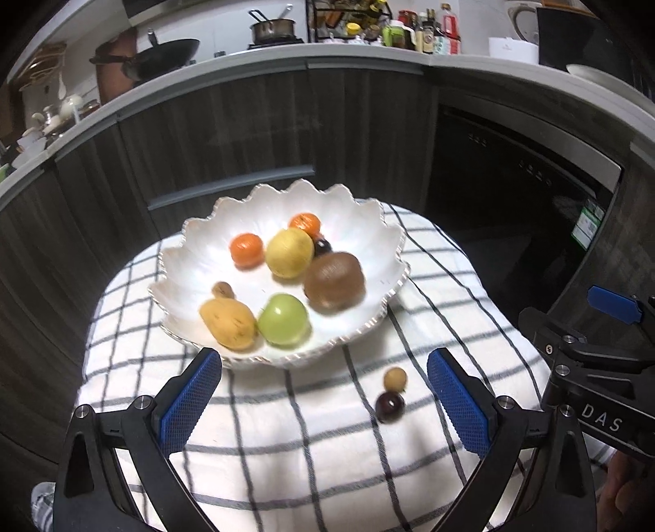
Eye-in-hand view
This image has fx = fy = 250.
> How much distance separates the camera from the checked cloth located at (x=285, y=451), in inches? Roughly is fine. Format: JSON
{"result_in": 7}
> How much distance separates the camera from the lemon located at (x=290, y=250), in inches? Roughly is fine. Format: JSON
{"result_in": 11}
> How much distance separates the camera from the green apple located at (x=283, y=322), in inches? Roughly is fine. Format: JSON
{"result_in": 9}
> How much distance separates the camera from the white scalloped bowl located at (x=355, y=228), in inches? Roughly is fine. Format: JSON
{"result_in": 13}
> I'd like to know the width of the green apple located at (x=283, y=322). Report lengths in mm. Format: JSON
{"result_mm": 45}
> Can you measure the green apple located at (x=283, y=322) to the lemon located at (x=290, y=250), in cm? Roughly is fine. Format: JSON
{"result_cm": 9}
